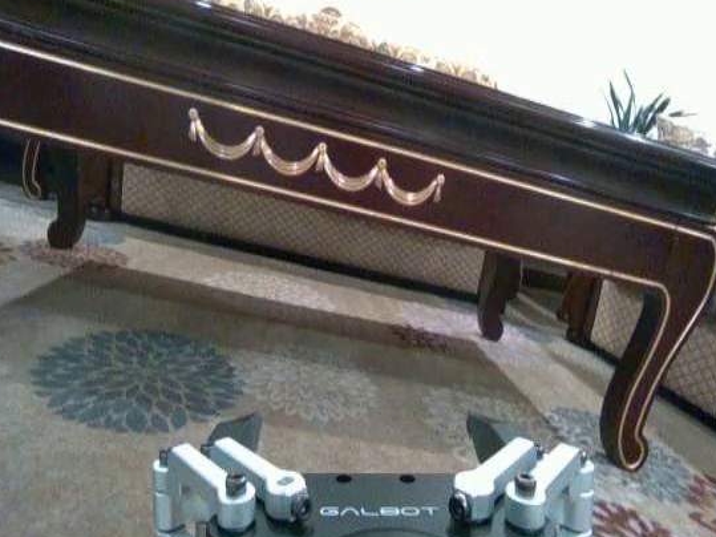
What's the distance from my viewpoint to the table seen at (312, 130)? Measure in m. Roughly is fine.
0.74
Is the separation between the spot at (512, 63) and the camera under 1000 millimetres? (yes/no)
No.
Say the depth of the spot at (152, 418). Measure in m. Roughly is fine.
0.69
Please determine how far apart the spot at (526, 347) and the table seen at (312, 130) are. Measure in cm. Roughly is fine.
118
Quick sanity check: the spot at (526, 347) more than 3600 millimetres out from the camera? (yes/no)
No.
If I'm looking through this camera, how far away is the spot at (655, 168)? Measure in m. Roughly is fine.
0.82
